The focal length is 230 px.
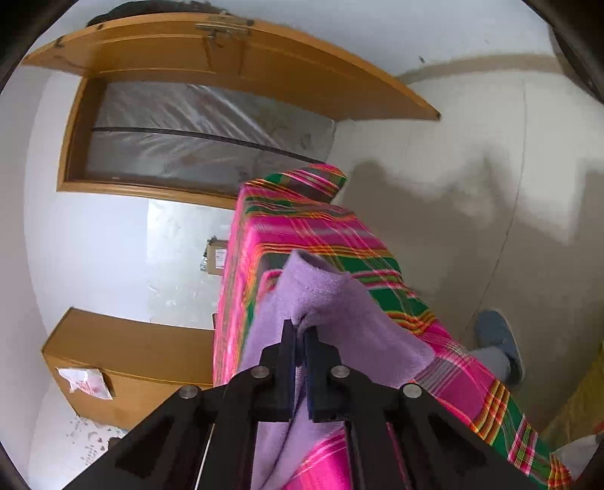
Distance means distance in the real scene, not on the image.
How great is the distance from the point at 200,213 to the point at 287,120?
939mm

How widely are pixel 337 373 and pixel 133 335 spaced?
1.794 m

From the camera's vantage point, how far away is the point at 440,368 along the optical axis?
0.536 ft

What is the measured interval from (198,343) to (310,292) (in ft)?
5.489

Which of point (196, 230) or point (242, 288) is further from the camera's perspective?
point (196, 230)

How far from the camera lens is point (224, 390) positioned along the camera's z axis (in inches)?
2.99

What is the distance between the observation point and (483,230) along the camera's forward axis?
0.574m

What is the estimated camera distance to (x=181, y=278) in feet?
4.824

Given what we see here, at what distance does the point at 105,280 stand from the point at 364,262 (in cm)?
181.1

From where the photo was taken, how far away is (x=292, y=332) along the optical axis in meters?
0.115

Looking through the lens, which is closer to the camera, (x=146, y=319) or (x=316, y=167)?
(x=316, y=167)

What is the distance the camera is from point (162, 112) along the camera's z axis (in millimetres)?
1181

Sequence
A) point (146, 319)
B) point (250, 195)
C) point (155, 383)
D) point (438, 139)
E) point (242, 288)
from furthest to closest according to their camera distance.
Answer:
point (146, 319) → point (155, 383) → point (438, 139) → point (250, 195) → point (242, 288)

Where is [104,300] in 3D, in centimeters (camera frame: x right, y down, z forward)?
(-152.3, 27.8, 131.5)

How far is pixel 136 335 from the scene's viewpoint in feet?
4.363

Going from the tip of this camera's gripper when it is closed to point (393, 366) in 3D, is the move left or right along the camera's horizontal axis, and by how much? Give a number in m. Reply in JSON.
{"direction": "right", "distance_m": 0.060}

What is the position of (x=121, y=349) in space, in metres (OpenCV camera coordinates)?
(-1.200, 0.570, 1.140)

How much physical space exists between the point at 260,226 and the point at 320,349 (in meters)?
0.262

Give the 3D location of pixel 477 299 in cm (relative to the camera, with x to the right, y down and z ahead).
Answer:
(56.7, 11.1, 57.5)

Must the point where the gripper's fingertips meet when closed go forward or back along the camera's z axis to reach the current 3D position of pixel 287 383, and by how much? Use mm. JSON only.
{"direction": "back", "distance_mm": 48}

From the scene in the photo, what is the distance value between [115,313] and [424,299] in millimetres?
2041

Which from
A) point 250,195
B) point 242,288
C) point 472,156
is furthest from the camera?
point 472,156

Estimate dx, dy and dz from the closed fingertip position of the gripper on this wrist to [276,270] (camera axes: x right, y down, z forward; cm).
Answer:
(-2.5, -3.1, 10.8)

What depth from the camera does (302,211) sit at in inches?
17.95

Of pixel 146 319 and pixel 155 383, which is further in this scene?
pixel 146 319

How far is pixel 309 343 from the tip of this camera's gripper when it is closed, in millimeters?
25

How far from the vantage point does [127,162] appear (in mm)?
1233
